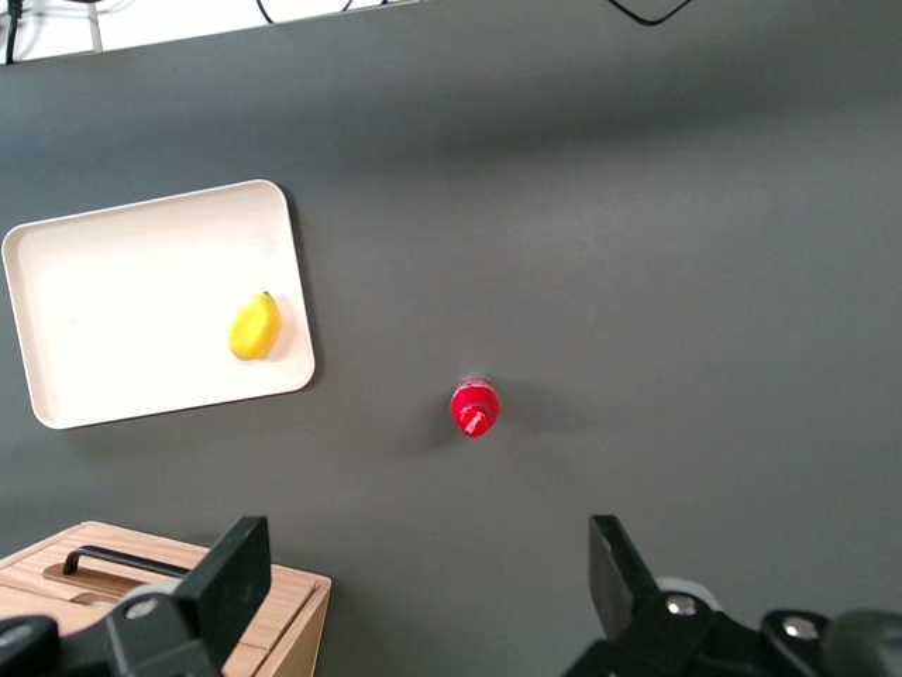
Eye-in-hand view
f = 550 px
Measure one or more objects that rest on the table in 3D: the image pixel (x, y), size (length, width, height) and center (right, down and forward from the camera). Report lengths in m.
- red bottle: [475, 405]; [0.052, 0.051, 0.108]; [0.028, 0.072, 0.621] m

